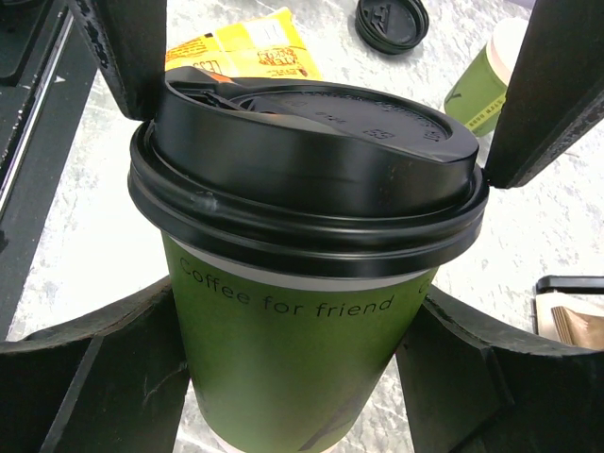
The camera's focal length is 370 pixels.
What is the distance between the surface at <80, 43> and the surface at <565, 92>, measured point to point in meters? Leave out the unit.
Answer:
0.410
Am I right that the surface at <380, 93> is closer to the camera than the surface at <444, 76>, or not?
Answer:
Yes.
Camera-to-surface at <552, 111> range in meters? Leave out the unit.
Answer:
0.077
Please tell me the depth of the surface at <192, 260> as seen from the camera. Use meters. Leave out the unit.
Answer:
0.077
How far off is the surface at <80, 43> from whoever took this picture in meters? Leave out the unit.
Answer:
0.348
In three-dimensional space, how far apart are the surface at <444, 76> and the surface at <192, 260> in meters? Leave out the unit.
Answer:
0.490
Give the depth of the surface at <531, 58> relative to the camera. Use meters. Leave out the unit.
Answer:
0.087
